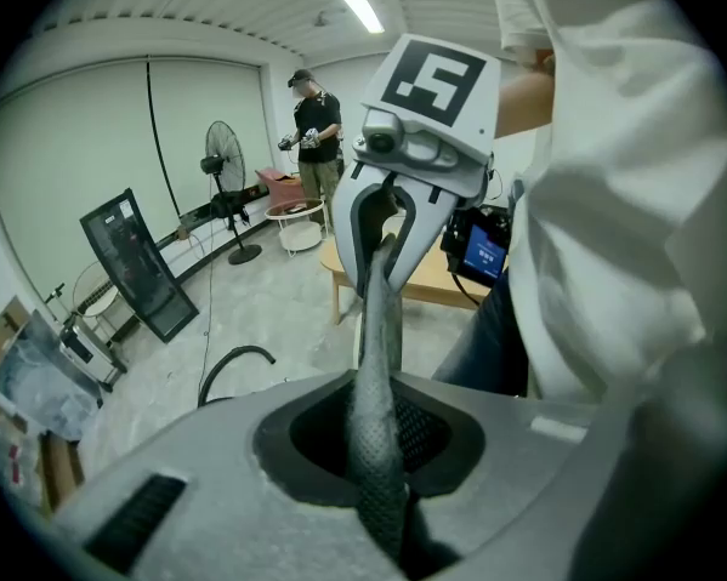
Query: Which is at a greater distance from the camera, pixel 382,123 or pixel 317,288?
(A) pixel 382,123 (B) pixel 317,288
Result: (B)
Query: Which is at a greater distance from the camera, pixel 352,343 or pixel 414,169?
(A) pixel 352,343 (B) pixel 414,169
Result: (A)
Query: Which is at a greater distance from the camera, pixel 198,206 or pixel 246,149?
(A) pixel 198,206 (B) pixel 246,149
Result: (B)
